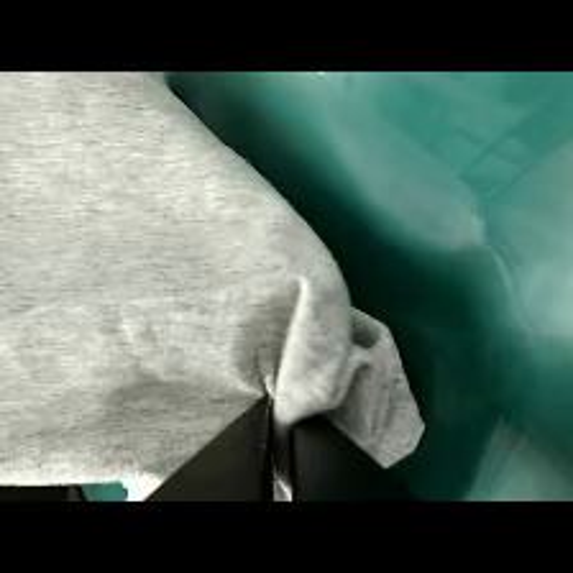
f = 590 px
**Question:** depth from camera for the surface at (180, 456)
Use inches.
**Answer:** Approximately 5.1 inches

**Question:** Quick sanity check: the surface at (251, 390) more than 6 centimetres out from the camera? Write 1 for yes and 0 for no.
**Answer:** 1

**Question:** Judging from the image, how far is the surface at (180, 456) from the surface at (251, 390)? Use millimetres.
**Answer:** Approximately 22 millimetres

